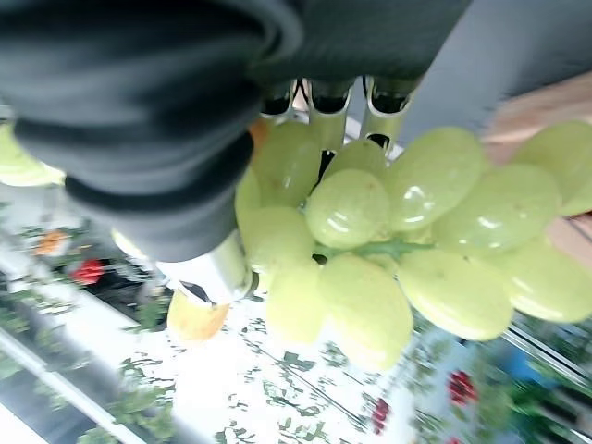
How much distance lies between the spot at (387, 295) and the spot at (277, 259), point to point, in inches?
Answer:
Around 1.5 in.
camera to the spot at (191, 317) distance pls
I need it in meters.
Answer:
Looks like 0.105 m.
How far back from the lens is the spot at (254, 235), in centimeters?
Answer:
Depth: 10.2 cm.
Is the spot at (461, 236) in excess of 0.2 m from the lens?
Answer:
No
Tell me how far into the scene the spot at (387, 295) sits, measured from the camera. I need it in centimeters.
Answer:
Roughly 9.4 cm from the viewpoint.
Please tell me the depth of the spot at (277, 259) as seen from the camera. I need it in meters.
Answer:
Roughly 0.101 m from the viewpoint.
